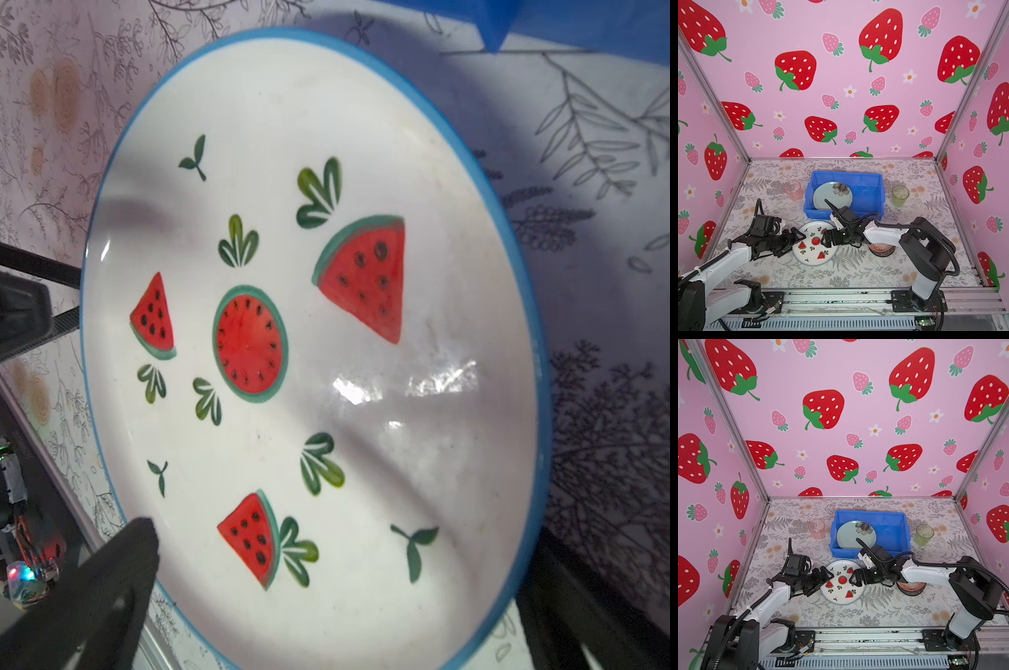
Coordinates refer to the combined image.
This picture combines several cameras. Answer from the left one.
Q1. To point the jaws dead-on at the plate @ (312, 348), how much should they move horizontally and vertically in the end effector's frame? No need to be exact.
A1. Left by 0 inches, then up by 1 inch.

Q2. How far does the camera sit from the plate @ (312, 348)? No need to be exact.
A2. 5 inches.

